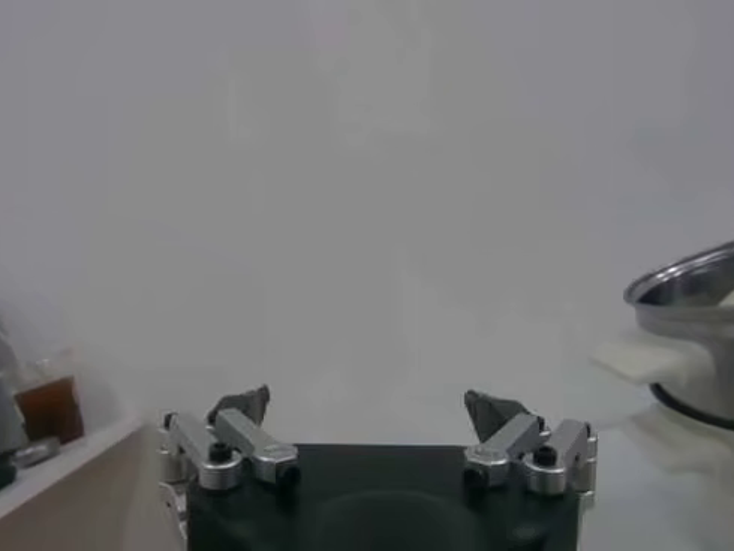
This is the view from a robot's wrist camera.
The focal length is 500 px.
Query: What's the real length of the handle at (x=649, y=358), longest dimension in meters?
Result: About 0.072 m.
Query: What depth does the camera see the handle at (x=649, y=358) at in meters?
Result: About 0.299 m.
